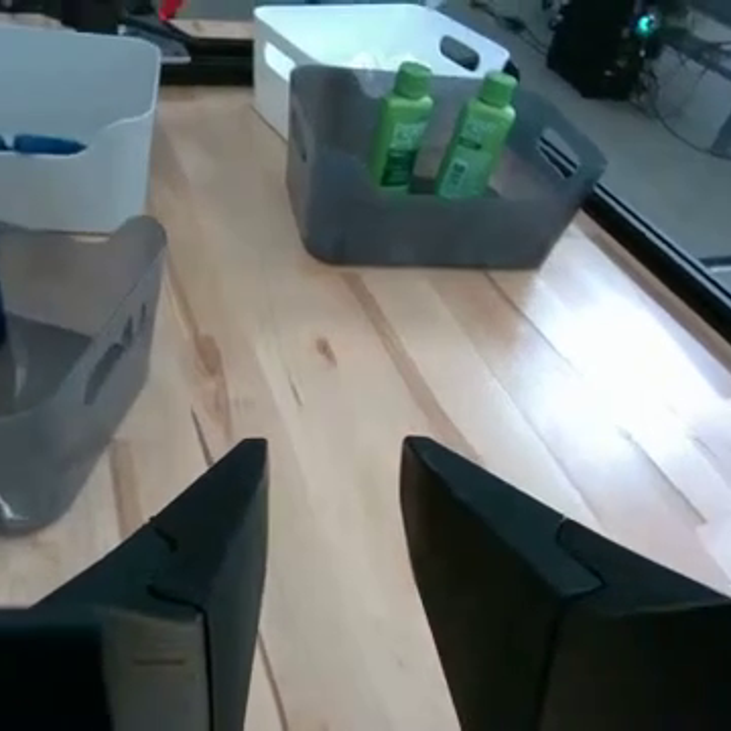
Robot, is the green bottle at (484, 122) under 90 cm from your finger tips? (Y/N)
Y.
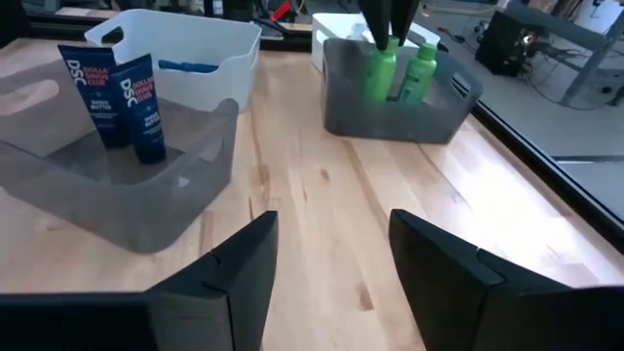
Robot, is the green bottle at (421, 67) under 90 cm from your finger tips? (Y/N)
Y.
